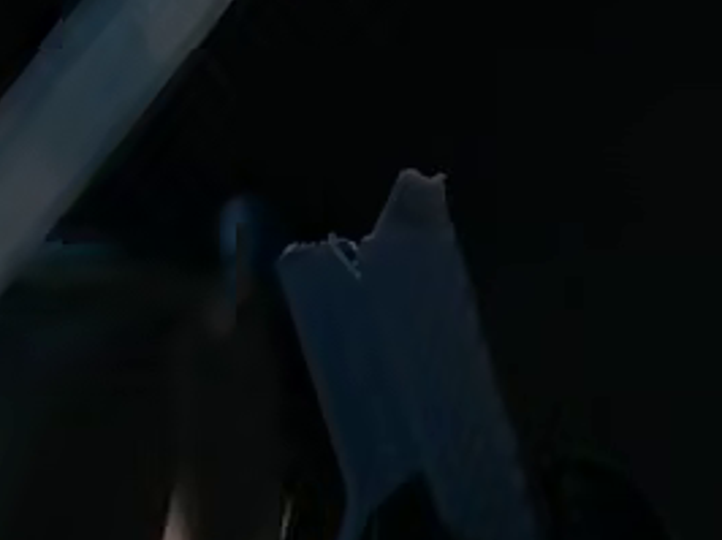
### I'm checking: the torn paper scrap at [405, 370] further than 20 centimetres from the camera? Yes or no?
no

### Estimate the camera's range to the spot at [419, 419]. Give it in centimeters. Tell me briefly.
10.1 centimetres.

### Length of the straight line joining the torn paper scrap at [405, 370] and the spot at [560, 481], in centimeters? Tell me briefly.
Around 1.8 centimetres.

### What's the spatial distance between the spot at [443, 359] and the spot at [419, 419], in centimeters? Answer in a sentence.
It comes to 0.6 centimetres.

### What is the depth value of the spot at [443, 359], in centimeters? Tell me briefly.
Depth: 10.3 centimetres.

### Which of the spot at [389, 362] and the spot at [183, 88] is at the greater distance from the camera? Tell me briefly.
The spot at [183, 88], I'd say.

